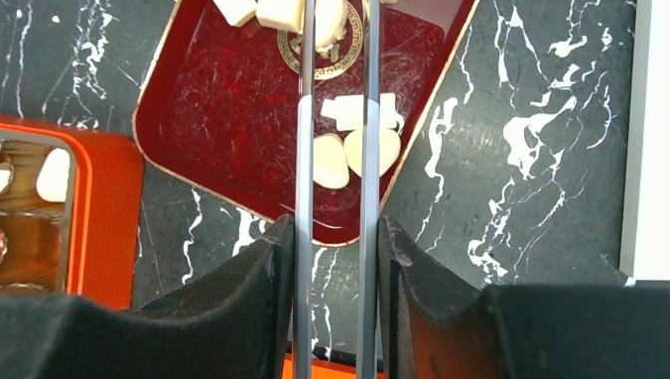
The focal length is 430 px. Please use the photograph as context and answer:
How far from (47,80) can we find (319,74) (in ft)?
0.629

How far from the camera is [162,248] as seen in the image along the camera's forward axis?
308 mm

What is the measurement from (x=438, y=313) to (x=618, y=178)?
0.256 metres

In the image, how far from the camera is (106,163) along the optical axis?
0.870 ft

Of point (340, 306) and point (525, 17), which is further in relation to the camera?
point (340, 306)

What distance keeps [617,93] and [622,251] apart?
0.099 meters

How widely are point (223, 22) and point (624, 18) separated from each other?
0.827ft

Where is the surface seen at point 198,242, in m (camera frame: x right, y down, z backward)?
(-0.094, 0.037, -0.304)

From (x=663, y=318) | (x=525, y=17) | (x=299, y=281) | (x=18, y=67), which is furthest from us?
(x=18, y=67)

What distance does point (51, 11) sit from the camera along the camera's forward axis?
298mm

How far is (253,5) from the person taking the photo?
26.1 centimetres

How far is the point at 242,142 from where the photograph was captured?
0.289 m

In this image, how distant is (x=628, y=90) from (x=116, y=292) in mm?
356

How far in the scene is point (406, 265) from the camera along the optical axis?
0.317 ft

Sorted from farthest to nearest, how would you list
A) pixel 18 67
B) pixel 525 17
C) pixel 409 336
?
pixel 18 67 → pixel 525 17 → pixel 409 336

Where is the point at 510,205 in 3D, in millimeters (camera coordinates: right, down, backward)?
(113, 11, -271)

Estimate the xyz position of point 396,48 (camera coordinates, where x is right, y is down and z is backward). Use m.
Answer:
(0.039, -0.089, -0.267)

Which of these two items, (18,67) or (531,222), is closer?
(531,222)

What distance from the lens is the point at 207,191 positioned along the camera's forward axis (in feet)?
0.979

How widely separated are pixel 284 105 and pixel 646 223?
0.765ft

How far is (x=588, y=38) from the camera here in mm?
253

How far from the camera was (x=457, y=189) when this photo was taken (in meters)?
0.275

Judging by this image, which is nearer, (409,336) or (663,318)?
(663,318)
